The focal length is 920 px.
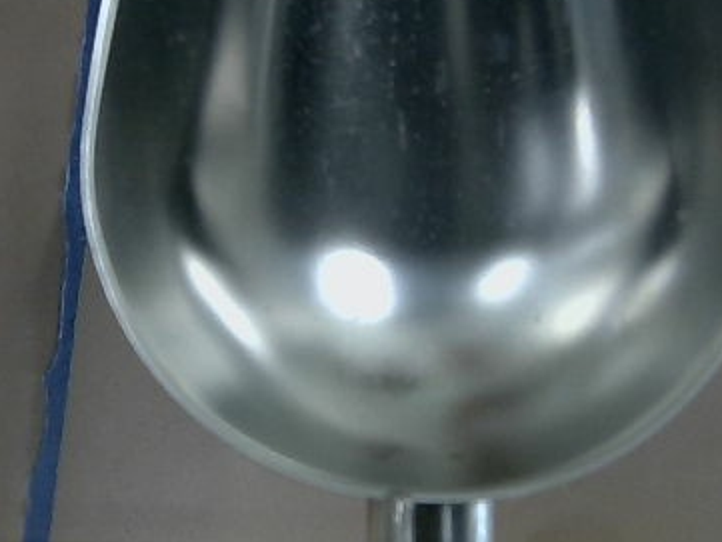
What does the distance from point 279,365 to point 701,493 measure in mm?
356

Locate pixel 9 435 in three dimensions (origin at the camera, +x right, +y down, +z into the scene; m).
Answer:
(-0.132, 0.061, 0.347)

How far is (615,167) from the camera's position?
145 millimetres

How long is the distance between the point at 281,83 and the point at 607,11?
5.5 centimetres

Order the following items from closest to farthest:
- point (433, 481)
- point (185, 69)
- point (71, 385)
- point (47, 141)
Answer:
1. point (433, 481)
2. point (185, 69)
3. point (47, 141)
4. point (71, 385)

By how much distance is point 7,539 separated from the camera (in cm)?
36.0

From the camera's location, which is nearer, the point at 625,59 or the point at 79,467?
the point at 625,59

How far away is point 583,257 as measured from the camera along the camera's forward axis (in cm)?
14.0

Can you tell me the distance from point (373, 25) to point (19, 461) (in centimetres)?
26.6

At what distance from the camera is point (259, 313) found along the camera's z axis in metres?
0.135

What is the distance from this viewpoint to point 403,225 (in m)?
0.143

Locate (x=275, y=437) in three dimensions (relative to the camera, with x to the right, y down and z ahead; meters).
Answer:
(-0.011, 0.022, 0.124)

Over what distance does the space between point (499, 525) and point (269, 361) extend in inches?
12.04

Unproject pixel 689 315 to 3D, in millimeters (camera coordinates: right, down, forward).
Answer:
(47, 6, 134)

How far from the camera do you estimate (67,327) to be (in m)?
0.338

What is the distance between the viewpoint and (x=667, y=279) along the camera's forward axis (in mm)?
137

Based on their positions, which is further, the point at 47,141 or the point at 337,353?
the point at 47,141

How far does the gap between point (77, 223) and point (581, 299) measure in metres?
0.233

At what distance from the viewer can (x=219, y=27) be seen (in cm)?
14.4

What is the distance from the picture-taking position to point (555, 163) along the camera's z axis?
14.5 centimetres

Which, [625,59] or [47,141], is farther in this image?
[47,141]

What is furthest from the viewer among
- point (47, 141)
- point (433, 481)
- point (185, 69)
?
point (47, 141)
